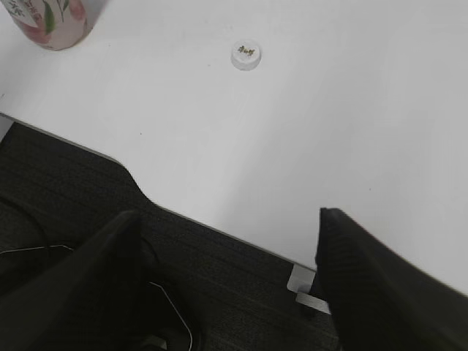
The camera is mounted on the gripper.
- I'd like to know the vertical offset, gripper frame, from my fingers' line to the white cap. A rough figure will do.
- Up by 2 cm
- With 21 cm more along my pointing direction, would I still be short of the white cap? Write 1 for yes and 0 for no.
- 1
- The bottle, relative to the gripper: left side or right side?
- Left
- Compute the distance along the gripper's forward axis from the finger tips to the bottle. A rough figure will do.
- 26 cm
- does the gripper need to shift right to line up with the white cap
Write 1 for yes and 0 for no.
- 1
